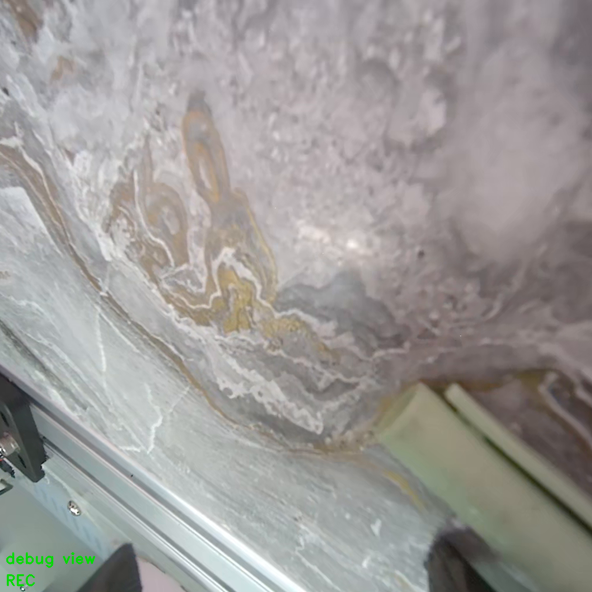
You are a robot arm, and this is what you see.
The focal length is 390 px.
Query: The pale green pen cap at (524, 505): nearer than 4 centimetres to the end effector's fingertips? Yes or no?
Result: no
